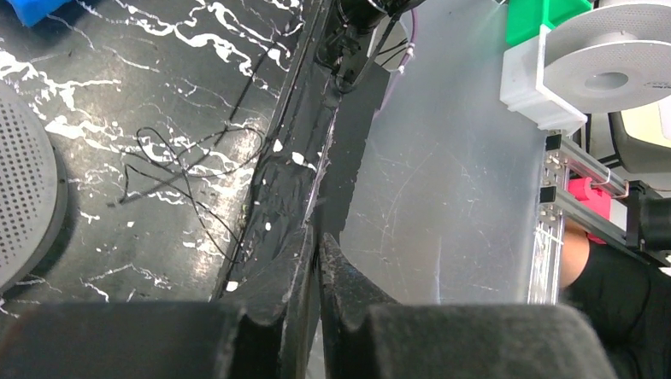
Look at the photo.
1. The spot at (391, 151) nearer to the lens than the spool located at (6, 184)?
no
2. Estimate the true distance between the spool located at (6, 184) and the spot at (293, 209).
around 26.3 cm
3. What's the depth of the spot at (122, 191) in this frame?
around 34.3 cm
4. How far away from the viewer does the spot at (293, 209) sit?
around 43.5 cm
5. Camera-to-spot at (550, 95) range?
around 61.4 cm
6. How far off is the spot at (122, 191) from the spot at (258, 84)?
around 19.0 cm
